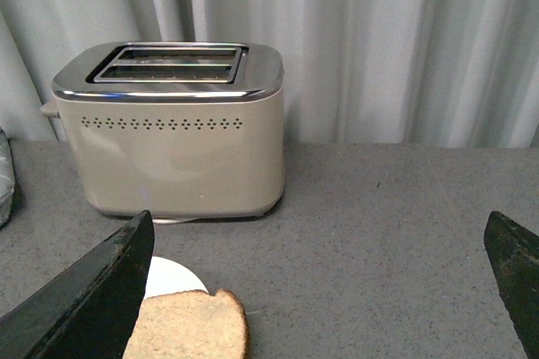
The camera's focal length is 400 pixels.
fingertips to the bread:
29.9 cm
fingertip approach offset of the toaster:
28.8 cm
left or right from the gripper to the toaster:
Left
